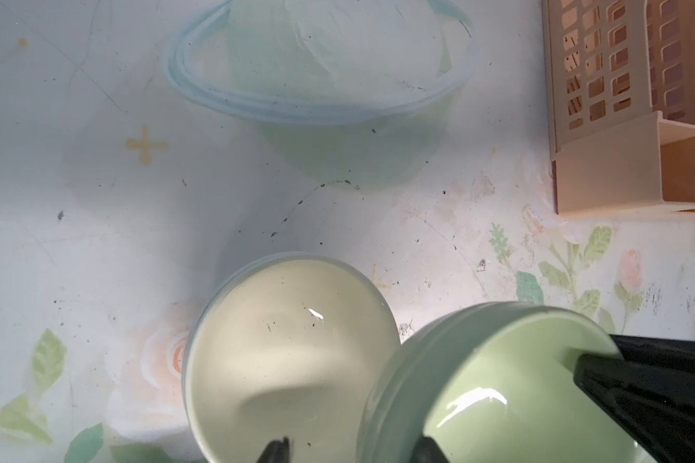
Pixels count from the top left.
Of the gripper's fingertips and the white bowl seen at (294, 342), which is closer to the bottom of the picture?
The gripper's fingertips are nearer the bottom of the picture than the white bowl seen at (294, 342).
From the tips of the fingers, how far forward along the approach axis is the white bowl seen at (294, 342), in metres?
0.130 metres ahead.
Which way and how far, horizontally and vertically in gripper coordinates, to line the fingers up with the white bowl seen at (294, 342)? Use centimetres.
The gripper should go 4.0 centimetres left and 8.1 centimetres down.
